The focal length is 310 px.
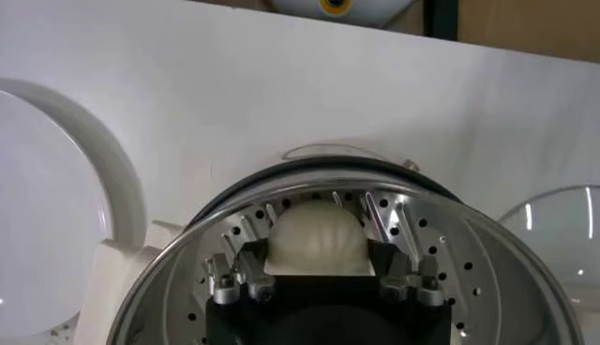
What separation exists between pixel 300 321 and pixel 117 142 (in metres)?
0.35

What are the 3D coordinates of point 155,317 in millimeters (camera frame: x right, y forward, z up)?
(-116, 238, -112)

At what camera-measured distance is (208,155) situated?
1.228ft

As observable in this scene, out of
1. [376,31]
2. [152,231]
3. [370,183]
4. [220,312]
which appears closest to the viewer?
[220,312]

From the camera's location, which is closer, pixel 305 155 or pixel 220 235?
pixel 220 235

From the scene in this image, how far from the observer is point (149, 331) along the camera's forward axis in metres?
0.23

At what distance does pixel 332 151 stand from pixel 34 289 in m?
0.43

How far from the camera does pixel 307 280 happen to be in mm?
157

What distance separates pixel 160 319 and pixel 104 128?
24.4cm

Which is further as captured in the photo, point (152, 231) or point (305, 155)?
point (305, 155)

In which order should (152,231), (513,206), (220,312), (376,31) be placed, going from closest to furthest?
(220,312), (152,231), (376,31), (513,206)

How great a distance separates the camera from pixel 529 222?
394 mm

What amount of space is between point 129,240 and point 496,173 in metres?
0.47

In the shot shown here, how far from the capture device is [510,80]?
0.36 meters

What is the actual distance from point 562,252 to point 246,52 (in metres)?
0.48

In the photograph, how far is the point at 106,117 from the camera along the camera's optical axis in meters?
0.36

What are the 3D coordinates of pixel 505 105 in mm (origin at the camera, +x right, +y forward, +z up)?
(243, 366, 82)

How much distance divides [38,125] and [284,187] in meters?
0.35

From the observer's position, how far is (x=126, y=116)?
364 mm

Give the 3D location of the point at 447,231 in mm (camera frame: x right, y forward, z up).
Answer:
(113, 240, -45)

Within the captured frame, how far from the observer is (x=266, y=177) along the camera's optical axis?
0.601 feet

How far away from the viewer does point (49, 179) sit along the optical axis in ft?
1.22

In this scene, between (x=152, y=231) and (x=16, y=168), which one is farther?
(x=16, y=168)
